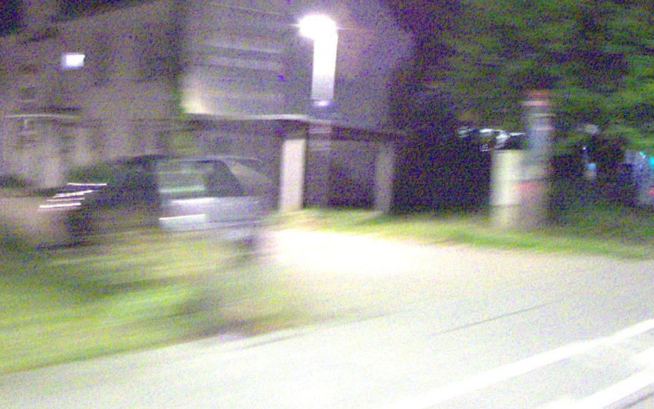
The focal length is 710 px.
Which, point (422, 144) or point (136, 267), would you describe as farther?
point (422, 144)

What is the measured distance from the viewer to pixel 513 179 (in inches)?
514

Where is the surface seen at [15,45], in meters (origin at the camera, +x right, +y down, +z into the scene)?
(-12.66, -6.20, 27.59)

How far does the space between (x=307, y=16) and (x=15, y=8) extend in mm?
19136

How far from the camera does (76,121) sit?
944 inches

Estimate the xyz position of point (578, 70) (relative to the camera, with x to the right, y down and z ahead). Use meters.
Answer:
(5.35, -2.78, 15.50)

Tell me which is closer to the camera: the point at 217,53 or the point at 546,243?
the point at 546,243

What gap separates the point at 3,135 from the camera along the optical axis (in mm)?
28364

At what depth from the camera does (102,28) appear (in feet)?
74.6

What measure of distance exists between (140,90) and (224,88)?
9.59 ft

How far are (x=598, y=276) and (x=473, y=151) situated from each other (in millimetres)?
19973

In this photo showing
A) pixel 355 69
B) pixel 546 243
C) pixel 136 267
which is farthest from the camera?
pixel 355 69

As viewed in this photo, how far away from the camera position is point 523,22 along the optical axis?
518 inches

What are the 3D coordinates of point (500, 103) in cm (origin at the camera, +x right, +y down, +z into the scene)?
(359, -206, 1506)

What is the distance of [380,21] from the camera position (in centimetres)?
2496

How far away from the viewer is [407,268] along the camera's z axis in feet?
28.5

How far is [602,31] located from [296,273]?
8.83m

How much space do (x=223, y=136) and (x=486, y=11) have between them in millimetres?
9286

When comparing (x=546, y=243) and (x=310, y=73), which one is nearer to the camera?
(x=546, y=243)

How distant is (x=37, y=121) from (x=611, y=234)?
1980 centimetres

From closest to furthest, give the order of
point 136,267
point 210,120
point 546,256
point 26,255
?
point 136,267
point 26,255
point 546,256
point 210,120

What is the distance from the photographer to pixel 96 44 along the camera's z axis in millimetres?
23194

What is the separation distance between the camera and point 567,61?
44.9 feet
